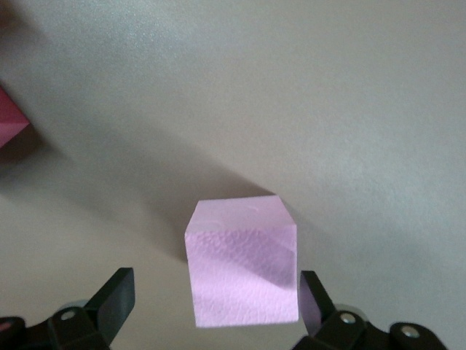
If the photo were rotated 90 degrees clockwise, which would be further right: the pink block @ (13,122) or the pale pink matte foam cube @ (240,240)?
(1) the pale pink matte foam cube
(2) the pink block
2
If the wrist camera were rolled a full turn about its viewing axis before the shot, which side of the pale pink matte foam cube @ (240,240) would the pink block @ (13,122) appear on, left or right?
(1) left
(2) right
1
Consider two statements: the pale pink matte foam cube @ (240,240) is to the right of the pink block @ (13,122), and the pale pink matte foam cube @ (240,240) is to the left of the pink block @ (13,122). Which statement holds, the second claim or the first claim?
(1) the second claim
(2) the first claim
2
